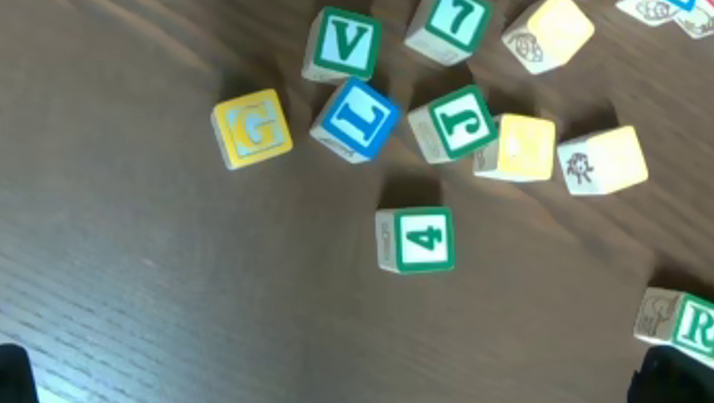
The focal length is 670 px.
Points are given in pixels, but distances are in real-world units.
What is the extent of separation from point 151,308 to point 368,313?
109 mm

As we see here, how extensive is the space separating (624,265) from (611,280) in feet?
0.038

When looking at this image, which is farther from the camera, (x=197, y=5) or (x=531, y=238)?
(x=531, y=238)

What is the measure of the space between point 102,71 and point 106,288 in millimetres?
105

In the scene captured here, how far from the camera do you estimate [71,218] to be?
1.033ft

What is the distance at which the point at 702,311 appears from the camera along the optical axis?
0.370m

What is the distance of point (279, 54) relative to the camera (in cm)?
34.2

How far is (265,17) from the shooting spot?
34.0cm

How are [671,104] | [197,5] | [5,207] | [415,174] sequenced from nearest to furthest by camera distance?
1. [5,207]
2. [197,5]
3. [415,174]
4. [671,104]

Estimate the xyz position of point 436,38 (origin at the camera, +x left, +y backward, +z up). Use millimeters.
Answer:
(-40, -336, 83)

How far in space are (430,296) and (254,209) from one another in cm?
10.4

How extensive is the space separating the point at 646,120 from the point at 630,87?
0.022m

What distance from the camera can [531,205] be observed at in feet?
1.240

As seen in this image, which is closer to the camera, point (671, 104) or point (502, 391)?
point (502, 391)

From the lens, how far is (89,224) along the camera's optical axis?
12.47 inches

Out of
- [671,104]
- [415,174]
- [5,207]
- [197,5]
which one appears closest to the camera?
[5,207]

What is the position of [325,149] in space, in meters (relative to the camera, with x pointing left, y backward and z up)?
(0.017, -0.347, 0.027)

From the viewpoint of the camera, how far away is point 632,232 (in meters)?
0.395

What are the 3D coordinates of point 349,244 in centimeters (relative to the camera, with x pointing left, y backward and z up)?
(0.4, -35.0, -2.2)

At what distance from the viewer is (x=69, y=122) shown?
0.315m

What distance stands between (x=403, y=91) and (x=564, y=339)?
0.536 ft

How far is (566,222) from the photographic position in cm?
38.4
